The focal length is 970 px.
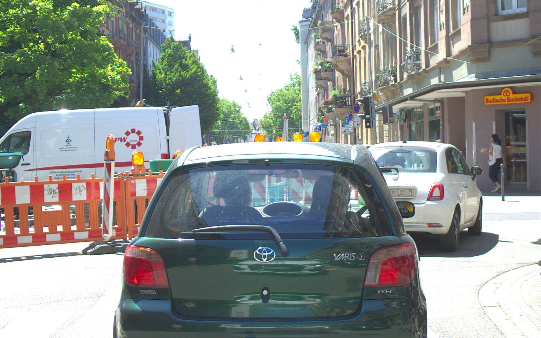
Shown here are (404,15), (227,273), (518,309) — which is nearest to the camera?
(227,273)

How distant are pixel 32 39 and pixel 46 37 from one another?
2.40ft

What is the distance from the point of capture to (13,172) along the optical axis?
21330mm

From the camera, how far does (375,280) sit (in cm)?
460

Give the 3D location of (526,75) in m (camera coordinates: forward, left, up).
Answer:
(27.82, -7.42, 2.59)

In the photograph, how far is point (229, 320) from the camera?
4.56 meters

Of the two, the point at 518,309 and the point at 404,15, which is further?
the point at 404,15

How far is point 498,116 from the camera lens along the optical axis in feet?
93.2

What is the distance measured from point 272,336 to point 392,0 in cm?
4636

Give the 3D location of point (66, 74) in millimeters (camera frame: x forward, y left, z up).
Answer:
(32941, 6919, 3093)

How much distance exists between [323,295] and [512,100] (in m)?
24.4

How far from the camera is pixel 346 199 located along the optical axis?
4765mm

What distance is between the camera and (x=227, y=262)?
4.57 meters

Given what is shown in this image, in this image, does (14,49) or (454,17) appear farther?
(14,49)

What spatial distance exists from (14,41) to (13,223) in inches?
566

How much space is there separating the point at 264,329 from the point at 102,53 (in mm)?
31506

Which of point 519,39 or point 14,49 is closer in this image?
point 519,39

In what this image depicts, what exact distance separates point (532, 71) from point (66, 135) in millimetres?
13223

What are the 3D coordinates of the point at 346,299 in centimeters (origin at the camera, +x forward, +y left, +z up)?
(456, -37, -63)

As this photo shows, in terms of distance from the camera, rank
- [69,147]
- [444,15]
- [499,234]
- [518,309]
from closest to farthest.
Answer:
[518,309] → [499,234] → [69,147] → [444,15]

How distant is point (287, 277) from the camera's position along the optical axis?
4.55 meters

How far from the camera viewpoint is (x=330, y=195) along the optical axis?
5.71 metres

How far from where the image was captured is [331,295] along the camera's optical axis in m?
4.52
